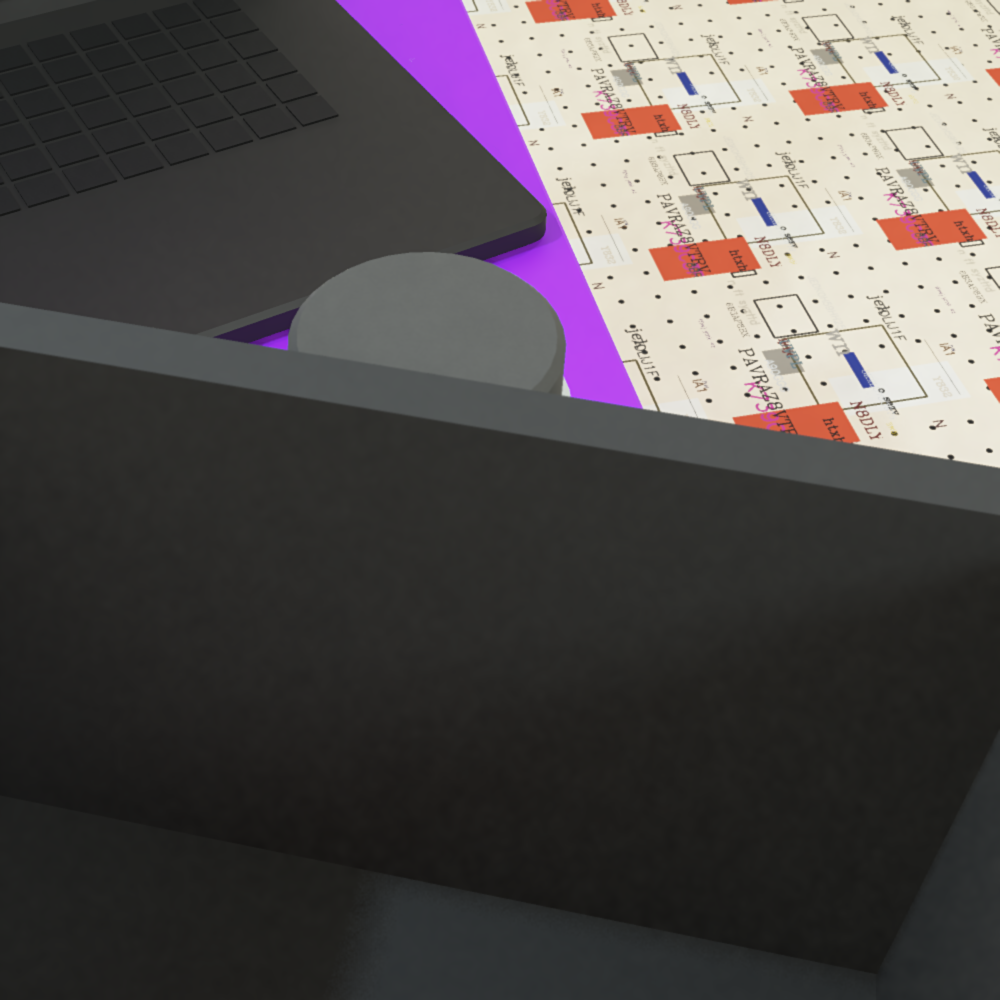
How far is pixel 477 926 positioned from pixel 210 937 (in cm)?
6.7

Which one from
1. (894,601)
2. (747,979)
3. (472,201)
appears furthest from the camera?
(472,201)

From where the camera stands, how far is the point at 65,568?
12.37 inches

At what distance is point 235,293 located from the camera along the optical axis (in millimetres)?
528

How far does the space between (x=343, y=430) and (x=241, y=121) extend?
371 mm

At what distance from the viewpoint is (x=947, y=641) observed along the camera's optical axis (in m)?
0.274

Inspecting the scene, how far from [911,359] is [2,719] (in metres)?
1.249

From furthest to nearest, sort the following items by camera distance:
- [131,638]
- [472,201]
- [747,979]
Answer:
[472,201]
[747,979]
[131,638]

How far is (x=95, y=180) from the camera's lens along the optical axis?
568 millimetres

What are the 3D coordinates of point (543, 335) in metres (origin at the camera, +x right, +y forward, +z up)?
(0.009, 0.307, 0.034)

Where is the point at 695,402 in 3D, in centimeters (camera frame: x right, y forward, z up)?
(18.8, 142.5, 9.4)

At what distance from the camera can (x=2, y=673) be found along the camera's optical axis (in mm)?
350

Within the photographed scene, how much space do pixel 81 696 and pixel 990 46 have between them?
1.815 meters

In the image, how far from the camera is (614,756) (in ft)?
1.062

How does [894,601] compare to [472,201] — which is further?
[472,201]

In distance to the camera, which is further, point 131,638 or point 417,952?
point 417,952

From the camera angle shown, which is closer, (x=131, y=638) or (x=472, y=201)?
(x=131, y=638)

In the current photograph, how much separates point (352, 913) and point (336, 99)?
0.361 m

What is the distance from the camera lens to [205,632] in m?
0.321

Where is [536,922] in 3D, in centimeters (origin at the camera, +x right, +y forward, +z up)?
(0.9, 37.6, -10.7)

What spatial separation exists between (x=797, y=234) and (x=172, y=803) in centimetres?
134.8

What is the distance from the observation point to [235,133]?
1.945 feet

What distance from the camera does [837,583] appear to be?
0.883 feet
